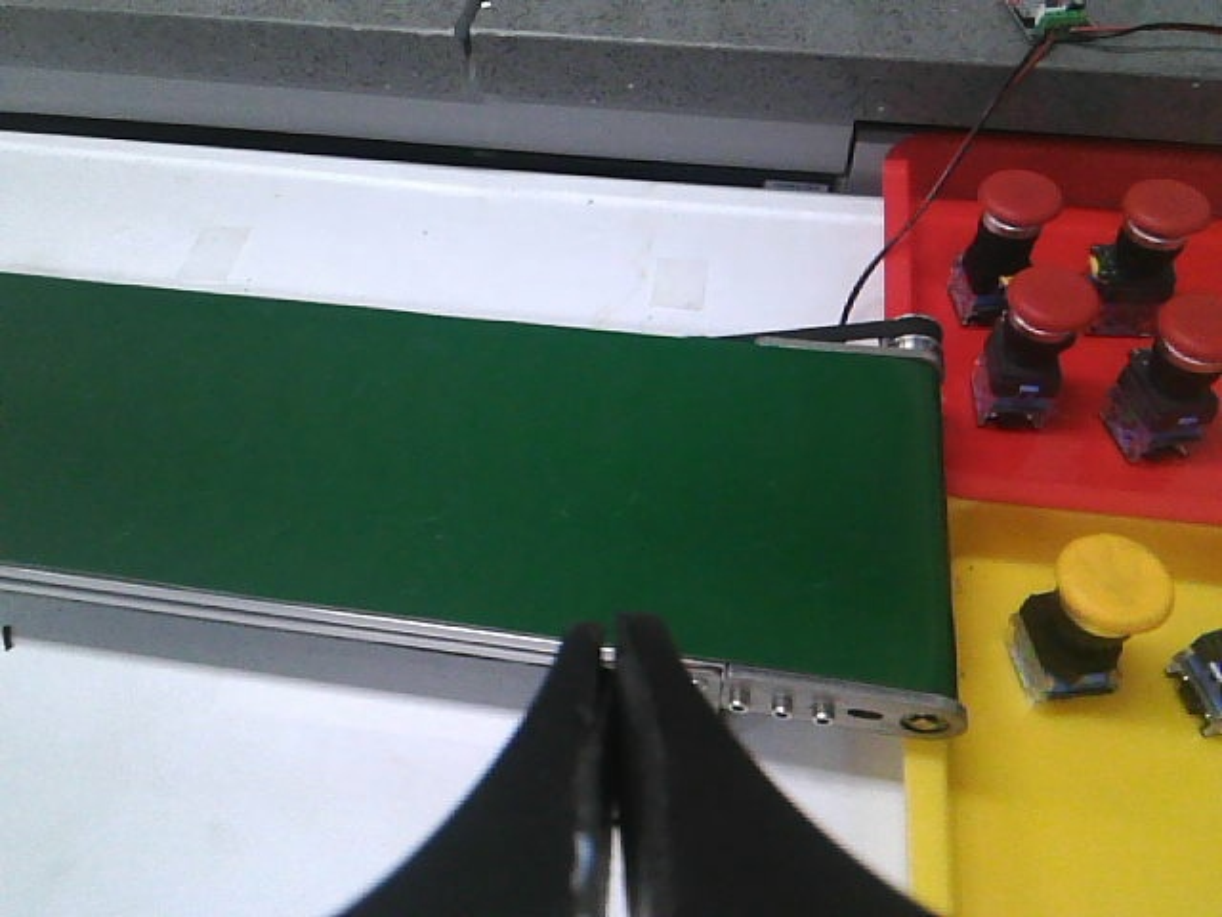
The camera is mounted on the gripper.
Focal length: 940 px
How wide does the yellow button at pixel (1117, 593) measure?
(A) 3.7 cm (B) 1.8 cm
-> A
Which object, the red button at pixel (1024, 199) or the yellow tray at pixel (1072, 807), has more distance to the camera?
(A) the yellow tray (B) the red button
-> B
nearer the camera? the red tray at pixel (1072, 467) or the yellow button at pixel (1117, 593)
(A) the red tray (B) the yellow button
-> B
